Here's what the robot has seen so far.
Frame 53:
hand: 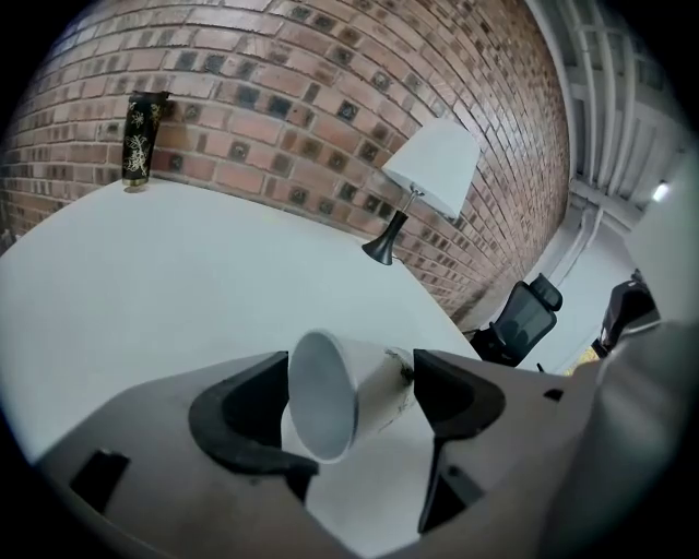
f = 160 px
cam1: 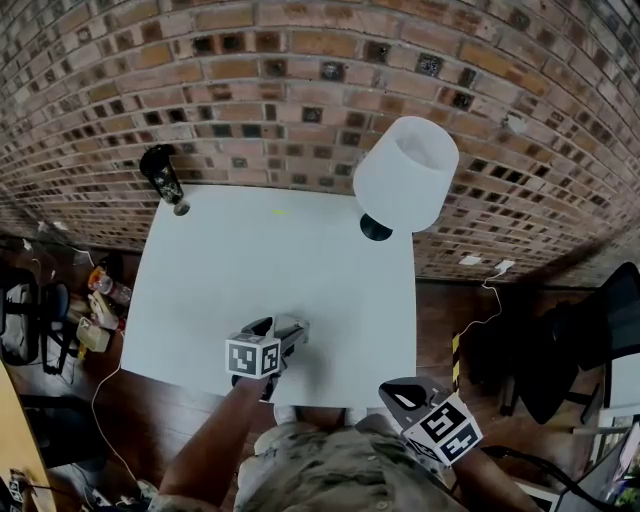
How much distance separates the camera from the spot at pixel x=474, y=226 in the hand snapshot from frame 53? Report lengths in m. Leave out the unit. 0.681
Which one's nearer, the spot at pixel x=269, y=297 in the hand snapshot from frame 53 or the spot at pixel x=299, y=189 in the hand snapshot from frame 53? spot at pixel x=269, y=297 in the hand snapshot from frame 53
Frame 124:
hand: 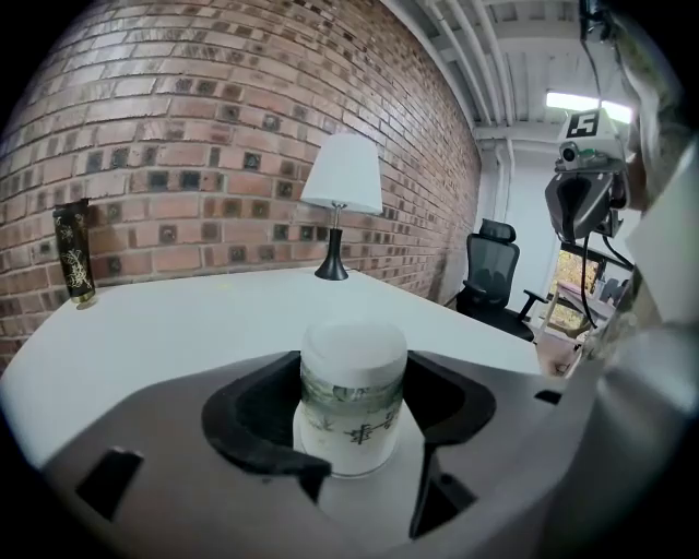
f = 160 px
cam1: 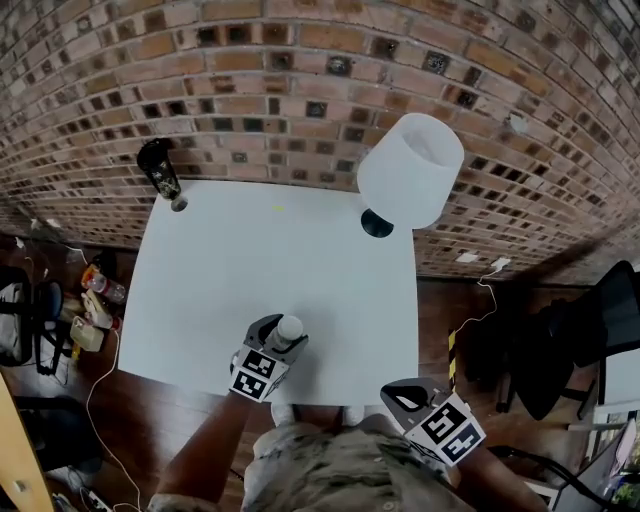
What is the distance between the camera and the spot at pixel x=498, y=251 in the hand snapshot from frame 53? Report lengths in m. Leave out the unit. 0.940
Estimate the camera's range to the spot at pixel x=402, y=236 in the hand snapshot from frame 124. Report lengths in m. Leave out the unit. 0.868
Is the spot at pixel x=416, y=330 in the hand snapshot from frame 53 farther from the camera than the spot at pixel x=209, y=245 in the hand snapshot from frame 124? no
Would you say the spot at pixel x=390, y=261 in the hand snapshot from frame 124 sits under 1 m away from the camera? yes
